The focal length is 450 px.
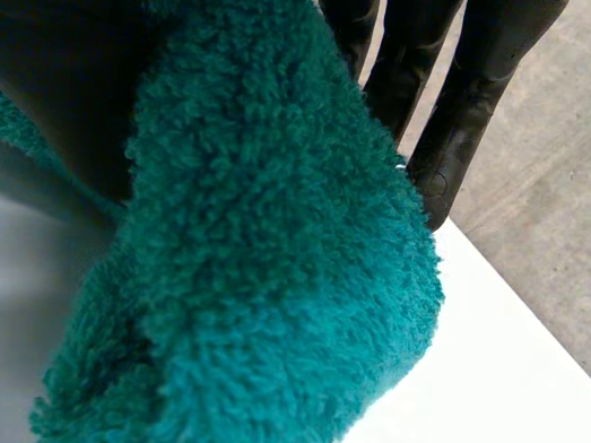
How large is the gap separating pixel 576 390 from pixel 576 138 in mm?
311

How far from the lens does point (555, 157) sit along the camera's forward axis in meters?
0.577

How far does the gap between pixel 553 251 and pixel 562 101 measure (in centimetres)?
19.4

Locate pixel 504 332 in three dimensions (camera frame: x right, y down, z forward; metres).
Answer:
(0.179, 0.095, 0.384)

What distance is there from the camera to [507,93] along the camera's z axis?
0.617m

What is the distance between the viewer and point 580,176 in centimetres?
56.0

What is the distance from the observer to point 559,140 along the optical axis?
577 millimetres

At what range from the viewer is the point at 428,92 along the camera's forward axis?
2.233ft

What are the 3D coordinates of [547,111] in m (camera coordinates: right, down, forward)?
(0.330, -0.144, 0.587)

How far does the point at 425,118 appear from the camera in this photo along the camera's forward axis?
2.229 ft

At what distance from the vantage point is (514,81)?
613 mm

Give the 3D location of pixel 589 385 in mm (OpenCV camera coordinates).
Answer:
(320, 179, 489)

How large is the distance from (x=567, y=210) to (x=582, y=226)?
0.025 meters

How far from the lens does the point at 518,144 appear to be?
60.4cm

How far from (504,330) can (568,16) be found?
444mm

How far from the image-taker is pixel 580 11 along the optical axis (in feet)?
1.890

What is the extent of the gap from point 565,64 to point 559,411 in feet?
1.480
